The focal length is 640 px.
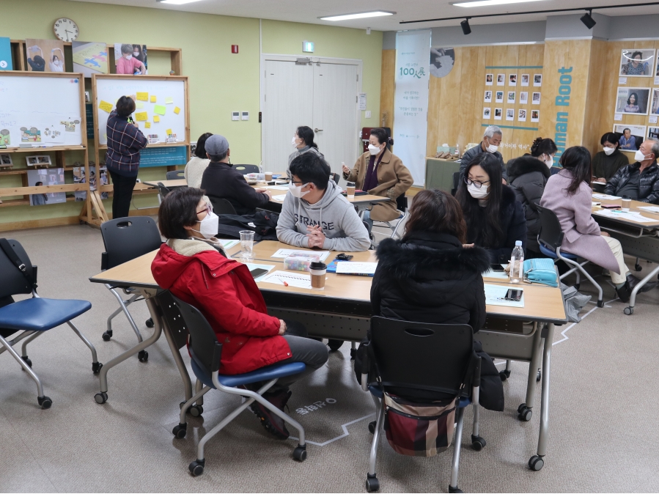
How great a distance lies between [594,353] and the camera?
4.45 m

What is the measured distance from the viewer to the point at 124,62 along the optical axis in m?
8.19

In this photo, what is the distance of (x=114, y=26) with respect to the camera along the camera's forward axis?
8251 millimetres

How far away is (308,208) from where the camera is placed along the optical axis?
4.06 metres

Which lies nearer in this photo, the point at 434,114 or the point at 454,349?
the point at 454,349

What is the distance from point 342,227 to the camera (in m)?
4.02

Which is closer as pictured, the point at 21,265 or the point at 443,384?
the point at 443,384

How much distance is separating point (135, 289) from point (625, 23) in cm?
715

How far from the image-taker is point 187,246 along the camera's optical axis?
2848 mm

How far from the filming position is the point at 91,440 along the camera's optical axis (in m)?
3.24

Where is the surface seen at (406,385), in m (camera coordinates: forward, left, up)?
(2.72, -0.33, -0.59)

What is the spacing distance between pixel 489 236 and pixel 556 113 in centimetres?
522

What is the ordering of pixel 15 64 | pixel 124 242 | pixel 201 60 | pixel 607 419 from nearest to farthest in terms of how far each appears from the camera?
pixel 607 419
pixel 124 242
pixel 15 64
pixel 201 60

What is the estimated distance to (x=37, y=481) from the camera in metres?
2.90

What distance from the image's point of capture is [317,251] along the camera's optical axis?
3.95 meters

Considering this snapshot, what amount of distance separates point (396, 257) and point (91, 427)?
189cm

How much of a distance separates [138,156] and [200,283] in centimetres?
525

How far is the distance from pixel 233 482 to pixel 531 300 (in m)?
1.61

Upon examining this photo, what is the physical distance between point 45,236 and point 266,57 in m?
4.20

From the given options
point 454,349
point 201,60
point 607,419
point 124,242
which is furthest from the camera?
point 201,60

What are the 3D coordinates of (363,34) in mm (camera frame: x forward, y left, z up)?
(10855, -584, 3592)

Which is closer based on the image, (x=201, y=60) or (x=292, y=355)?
(x=292, y=355)

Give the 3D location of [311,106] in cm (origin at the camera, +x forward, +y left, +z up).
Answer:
(1055, 30, 229)
